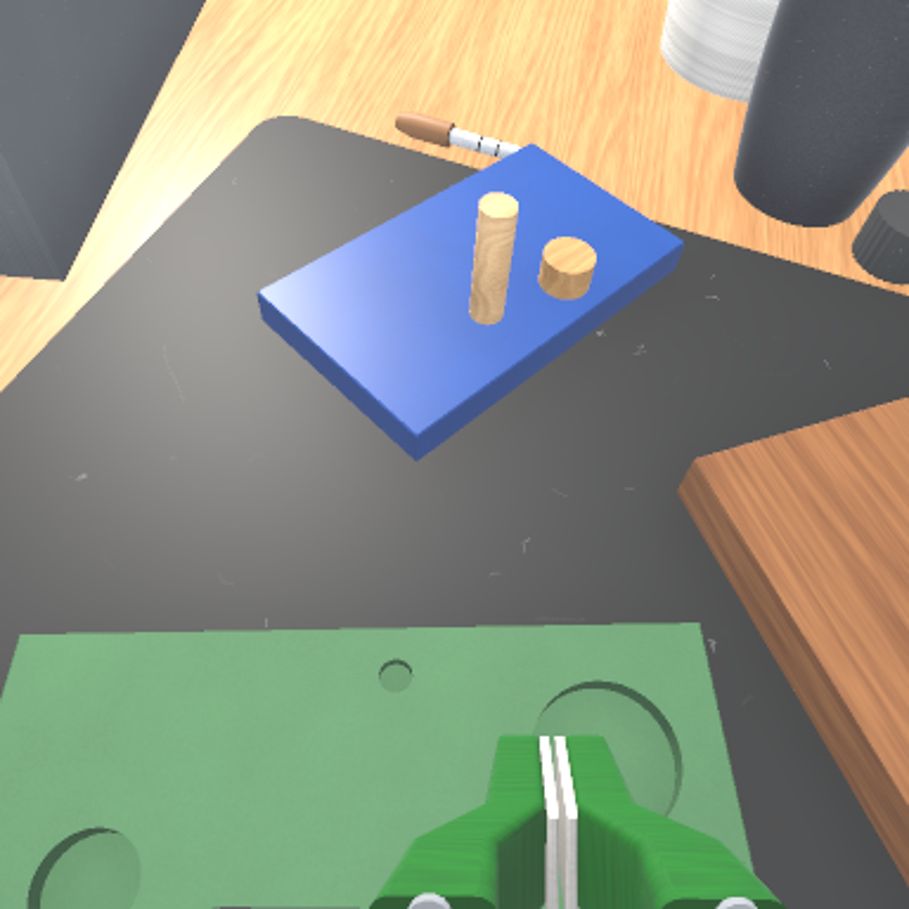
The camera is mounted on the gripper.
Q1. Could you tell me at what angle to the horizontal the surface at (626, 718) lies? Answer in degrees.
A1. 0°

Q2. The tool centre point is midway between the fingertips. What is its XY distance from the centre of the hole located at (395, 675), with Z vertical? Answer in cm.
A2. 4 cm

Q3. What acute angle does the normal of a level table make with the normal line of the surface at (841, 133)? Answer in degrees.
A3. 85°

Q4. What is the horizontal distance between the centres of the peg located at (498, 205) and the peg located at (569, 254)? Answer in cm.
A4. 3 cm

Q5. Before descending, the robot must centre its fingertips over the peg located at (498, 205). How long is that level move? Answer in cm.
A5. 14 cm

